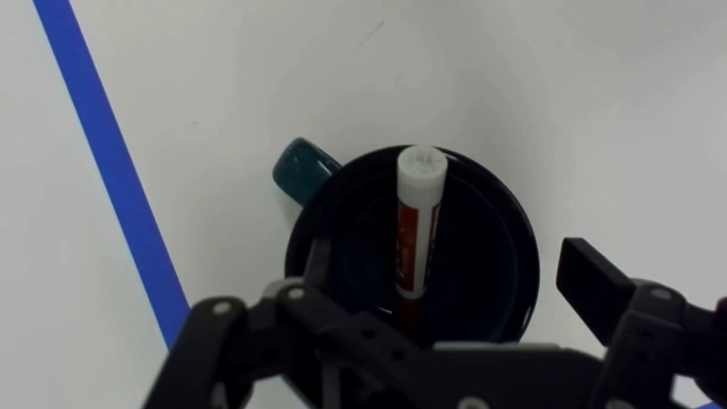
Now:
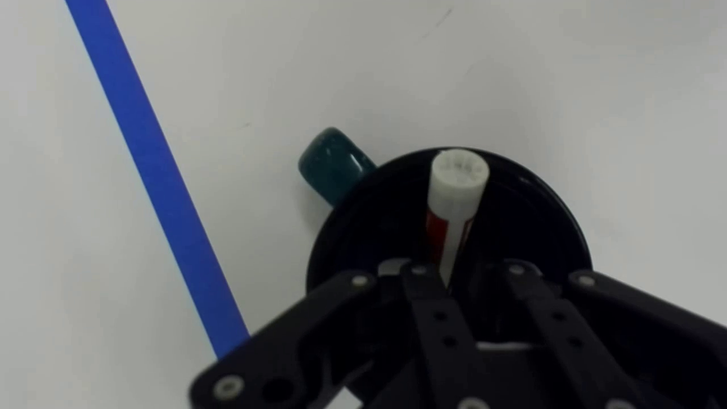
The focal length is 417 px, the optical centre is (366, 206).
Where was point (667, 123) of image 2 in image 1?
[577, 126]
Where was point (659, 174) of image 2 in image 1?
[568, 173]
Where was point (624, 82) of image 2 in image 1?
[539, 88]
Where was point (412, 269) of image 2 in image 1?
on the gripper
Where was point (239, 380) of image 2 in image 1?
on the gripper
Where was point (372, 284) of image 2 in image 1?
on the gripper
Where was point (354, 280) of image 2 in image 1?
on the gripper
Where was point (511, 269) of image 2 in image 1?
on the gripper
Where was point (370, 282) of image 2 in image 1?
on the gripper
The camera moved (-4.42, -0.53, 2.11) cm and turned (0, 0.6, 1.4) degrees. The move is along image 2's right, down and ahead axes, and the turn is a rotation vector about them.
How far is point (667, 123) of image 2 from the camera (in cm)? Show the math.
Same point in image 1: (577, 126)
Lens distortion: small
Without the rotation = (577, 126) rotated by (0, -0.6, -1.4) degrees = (570, 121)
Parallax in x = 570 - 667 = -97 px
Pixels from centre = 570 - 366 = 204 px
Depth = (focal length * move right - pixels from centre * move ahead) / parallax = (417 * (-4.42) - 204 * 2.11) / (-97) = (-1843.14 - 430.44) / (-97) = -2273.58 / (-97) = 23.4 cm
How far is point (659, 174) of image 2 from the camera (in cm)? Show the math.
Same point in image 1: (568, 173)
Lens distortion: small
Without the rotation = (568, 173) rotated by (0, -0.6, -1.4) degrees = (562, 168)
Parallax in x = 562 - 659 = -97 px
Pixels from centre = 562 - 366 = 196 px
Depth = (focal length * move right - pixels from centre * move ahead) / parallax = (417 * (-4.42) - 196 * 2.11) / (-97) = (-1843.14 - 413.56) / (-97) = -2256.7 / (-97) = 23.3 cm
